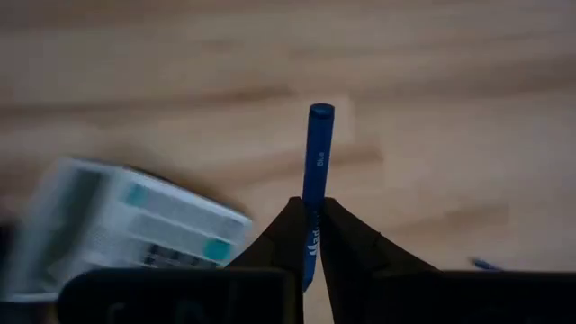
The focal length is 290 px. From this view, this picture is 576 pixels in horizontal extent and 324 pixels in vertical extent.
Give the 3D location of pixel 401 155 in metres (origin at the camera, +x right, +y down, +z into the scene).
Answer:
(0.104, -0.009, 0.271)

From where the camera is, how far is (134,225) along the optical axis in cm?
22.0

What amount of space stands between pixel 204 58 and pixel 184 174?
0.307ft

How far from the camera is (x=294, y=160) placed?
0.835 ft

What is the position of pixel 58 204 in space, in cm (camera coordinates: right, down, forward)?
(-15.3, 2.7, 19.0)

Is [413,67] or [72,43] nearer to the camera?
[72,43]

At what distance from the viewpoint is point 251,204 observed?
0.258 metres

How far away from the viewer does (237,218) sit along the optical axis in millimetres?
245

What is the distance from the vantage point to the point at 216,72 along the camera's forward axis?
226 millimetres

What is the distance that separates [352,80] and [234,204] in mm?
147

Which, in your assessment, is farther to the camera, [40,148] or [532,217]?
[532,217]

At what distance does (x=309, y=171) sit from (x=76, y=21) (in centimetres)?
21.5

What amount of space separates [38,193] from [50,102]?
72 millimetres

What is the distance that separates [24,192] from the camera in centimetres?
22.3

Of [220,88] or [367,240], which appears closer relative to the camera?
[367,240]

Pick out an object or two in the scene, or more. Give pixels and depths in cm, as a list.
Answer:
- blue pen (314, 171): 9.4 cm

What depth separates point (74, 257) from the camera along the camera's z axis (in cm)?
21.2

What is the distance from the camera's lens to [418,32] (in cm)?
24.5
